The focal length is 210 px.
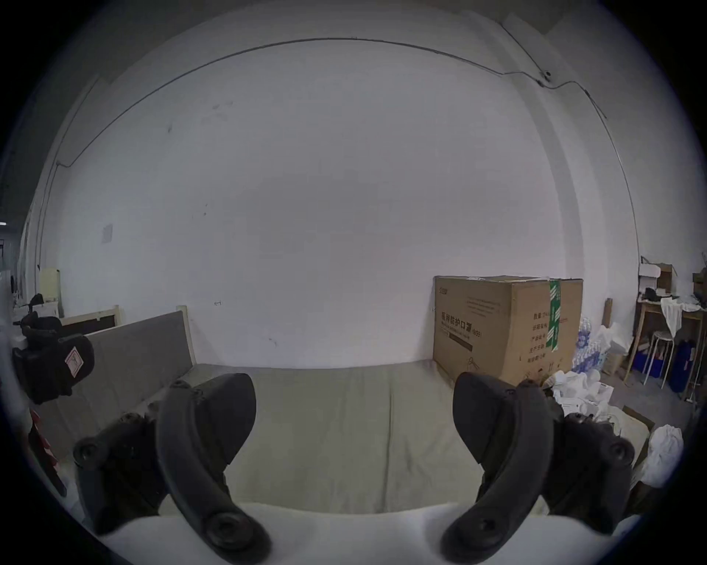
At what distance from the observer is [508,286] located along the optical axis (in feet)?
1.789

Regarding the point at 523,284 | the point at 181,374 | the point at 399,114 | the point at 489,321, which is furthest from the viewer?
the point at 399,114

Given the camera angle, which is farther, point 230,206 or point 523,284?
point 230,206

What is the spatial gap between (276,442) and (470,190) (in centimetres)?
158.4

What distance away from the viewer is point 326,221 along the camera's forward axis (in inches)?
42.22

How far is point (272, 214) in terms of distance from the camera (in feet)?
3.446

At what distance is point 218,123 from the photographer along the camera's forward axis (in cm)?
98.0

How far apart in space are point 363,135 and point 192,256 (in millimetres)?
1268

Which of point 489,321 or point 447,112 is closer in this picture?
point 489,321

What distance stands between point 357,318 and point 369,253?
0.356 metres

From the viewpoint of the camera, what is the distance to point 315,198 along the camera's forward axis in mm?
1062

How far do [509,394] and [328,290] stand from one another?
1.051m

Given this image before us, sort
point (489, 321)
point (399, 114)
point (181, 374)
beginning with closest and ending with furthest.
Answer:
point (489, 321) < point (181, 374) < point (399, 114)

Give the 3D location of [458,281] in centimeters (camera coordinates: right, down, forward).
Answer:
(48.0, -0.5, 87.7)

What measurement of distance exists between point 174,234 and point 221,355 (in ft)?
2.764

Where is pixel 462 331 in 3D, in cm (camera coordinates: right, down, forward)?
(48.7, 21.7, 83.5)

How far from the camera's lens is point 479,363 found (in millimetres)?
681

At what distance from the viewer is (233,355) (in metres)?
1.074

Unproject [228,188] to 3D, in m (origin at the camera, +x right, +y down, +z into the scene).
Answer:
(-0.744, -0.561, 1.021)

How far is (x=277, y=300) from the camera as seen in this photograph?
1.078 metres

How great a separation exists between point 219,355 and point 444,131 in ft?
6.723

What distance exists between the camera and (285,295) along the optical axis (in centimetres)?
108.0
